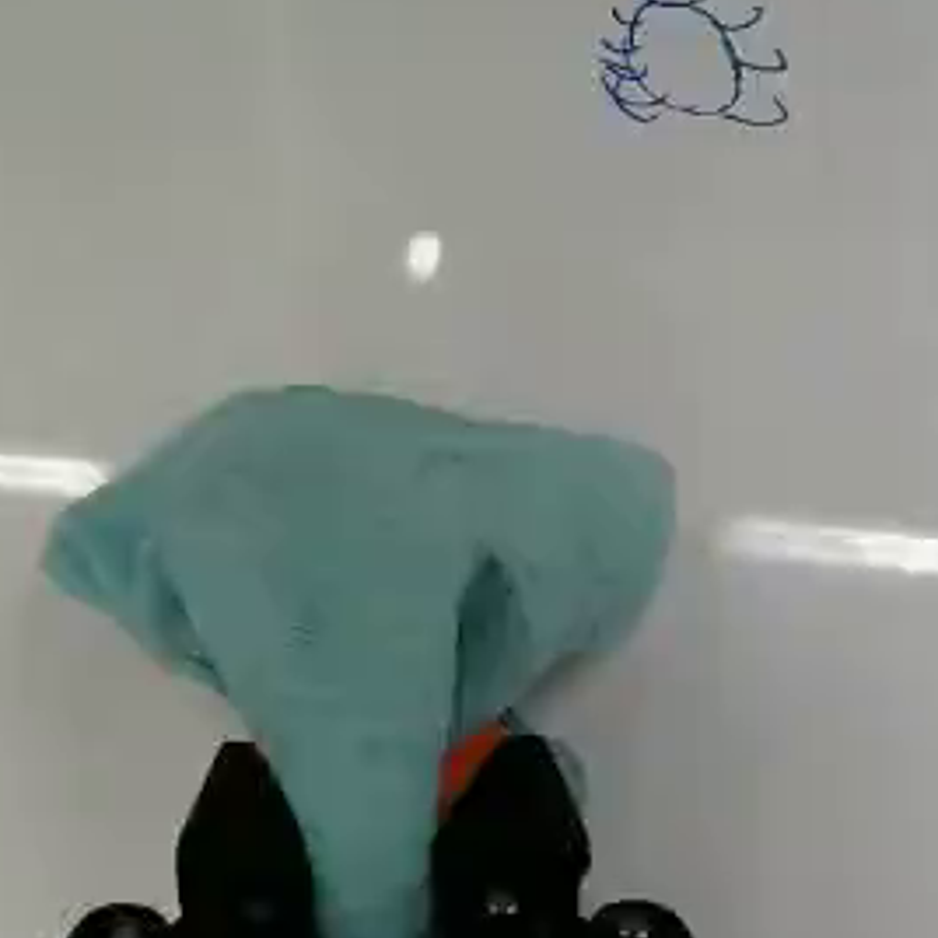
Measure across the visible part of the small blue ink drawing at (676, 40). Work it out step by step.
True span ≈ 7.1 cm
Edges: (600, 36), (771, 47)
Span in the image = √((771 - 600)² + (47 - 36)²) = 171 px
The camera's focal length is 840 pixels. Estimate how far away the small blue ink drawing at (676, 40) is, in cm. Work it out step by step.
Distance = focal length · true span / span in the image = 840 · 7.1 / 171 = 34.9 cm
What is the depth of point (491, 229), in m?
0.318
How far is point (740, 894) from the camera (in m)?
0.230
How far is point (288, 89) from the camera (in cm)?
35.0
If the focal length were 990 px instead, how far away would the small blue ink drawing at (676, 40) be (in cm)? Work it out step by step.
Distance = focal length · true span / span in the image = 990 · 7.1 / 171 = 41.1 cm
